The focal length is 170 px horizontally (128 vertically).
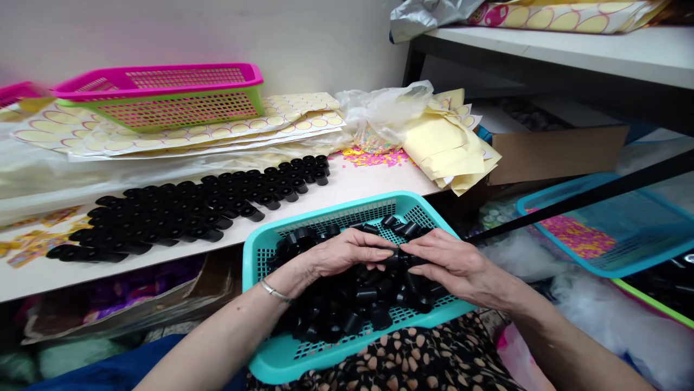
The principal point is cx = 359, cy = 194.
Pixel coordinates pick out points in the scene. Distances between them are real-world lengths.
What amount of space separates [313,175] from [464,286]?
1.174 ft

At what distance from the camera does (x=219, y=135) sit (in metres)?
0.395

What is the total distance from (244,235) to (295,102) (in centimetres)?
47.8

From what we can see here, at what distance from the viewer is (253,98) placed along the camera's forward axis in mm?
409

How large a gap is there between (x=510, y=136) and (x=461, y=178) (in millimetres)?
199

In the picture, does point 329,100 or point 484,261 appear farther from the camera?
point 329,100

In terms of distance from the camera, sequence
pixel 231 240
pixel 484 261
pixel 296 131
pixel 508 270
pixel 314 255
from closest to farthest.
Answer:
1. pixel 484 261
2. pixel 314 255
3. pixel 231 240
4. pixel 296 131
5. pixel 508 270

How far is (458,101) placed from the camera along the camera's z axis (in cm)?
45.9

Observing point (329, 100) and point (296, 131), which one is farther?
point (329, 100)

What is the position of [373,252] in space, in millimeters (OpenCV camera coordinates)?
(18, 99, 221)

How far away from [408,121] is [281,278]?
1.841 feet

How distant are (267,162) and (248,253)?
0.280 m

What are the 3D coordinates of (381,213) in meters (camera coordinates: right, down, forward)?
(0.051, 0.060, 0.399)

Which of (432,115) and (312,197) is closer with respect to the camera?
(312,197)

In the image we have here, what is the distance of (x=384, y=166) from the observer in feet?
1.529

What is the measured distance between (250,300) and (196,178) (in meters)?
0.395

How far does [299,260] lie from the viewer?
0.217 metres

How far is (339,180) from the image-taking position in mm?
438

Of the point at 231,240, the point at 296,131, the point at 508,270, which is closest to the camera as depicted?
the point at 231,240

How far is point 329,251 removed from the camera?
0.212 meters

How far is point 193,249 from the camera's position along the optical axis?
0.327 m

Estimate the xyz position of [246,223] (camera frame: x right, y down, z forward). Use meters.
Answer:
(-0.239, 0.082, 0.365)

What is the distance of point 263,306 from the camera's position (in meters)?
0.195
